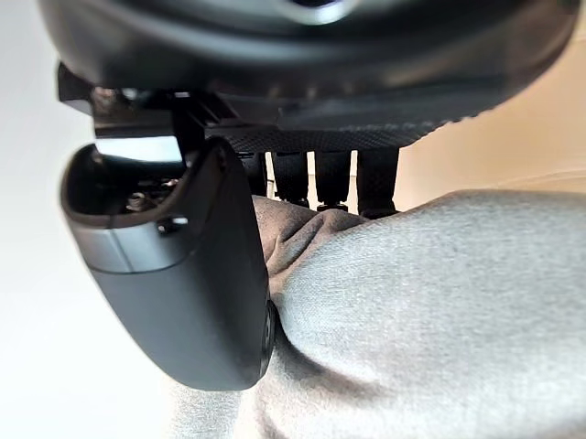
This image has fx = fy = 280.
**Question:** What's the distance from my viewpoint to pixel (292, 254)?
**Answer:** The camera is 102 millimeters from pixel (292, 254).

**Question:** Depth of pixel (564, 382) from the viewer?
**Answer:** I'd estimate 67 millimeters.

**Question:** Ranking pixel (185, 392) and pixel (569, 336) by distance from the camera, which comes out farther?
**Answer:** That would be pixel (185, 392).

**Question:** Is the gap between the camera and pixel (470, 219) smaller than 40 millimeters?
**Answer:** no

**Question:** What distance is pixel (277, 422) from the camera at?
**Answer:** Around 89 millimeters.

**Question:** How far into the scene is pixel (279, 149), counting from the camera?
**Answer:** Estimated at 94 millimeters.

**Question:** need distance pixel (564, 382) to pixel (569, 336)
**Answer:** That's roughly 12 millimeters.

